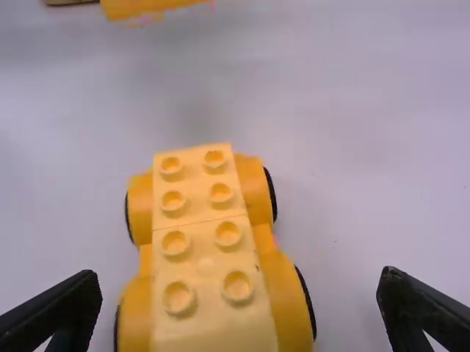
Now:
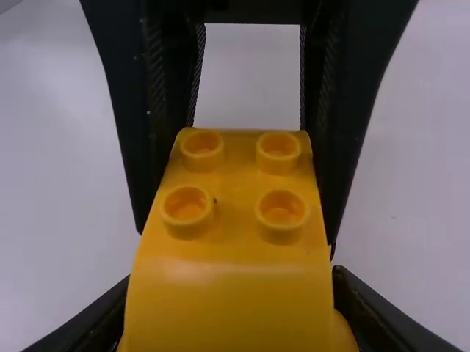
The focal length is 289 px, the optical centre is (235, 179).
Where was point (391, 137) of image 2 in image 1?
[307, 112]
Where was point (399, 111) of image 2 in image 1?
[312, 90]
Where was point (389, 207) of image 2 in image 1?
[309, 168]
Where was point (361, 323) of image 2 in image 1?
on the gripper
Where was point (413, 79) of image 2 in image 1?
[321, 62]
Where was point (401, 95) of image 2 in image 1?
[312, 77]
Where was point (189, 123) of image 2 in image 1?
moved
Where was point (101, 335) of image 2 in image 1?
on the gripper
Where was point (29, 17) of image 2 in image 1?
out of view
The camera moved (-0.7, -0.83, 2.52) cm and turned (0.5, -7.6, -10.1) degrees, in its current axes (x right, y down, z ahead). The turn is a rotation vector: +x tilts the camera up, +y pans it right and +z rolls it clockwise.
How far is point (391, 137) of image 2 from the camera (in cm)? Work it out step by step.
Same point in image 1: (307, 112)
Lens distortion: small
Without the rotation = (307, 112) rotated by (-0.5, 7.6, 10.1) degrees = (360, 129)
Disparity in x = 360 - 391 = -31 px
Pixels from centre = 360 - 235 = 125 px
Depth = (focal length * move right - pixels from centre * move ahead) / disparity = (289 * (-0.7) - 125 * 2.52) / (-31) = (-202.3 - 315) / (-31) = -517.3 / (-31) = 16.7 cm
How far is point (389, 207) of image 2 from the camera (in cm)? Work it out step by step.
Same point in image 1: (309, 168)
Lens distortion: small
Without the rotation = (309, 168) rotated by (-0.5, 7.6, 10.1) degrees = (352, 187)
Disparity in x = 352 - 389 = -37 px
Pixels from centre = 352 - 235 = 117 px
Depth = (focal length * move right - pixels from centre * move ahead) / disparity = (289 * (-0.7) - 117 * 2.52) / (-37) = (-202.3 - 294.84) / (-37) = -497.14 / (-37) = 13.4 cm
